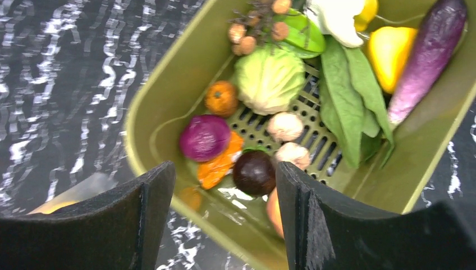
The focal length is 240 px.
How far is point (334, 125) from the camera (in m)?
0.336
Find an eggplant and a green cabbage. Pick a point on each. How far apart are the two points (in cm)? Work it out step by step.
Eggplant: pixel (442, 25), depth ~ 26.7 cm
Green cabbage: pixel (270, 73), depth ~ 30.8 cm
Offset across the image ~ 19.0 cm
Depth offset = 30.8 - 26.7 = 4.1 cm
Distance = sqrt(offset across the image**2 + depth offset**2) = sqrt(19.0**2 + 4.1**2) = 19.4 cm
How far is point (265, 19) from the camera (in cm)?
31.3
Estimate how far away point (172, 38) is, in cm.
46.1
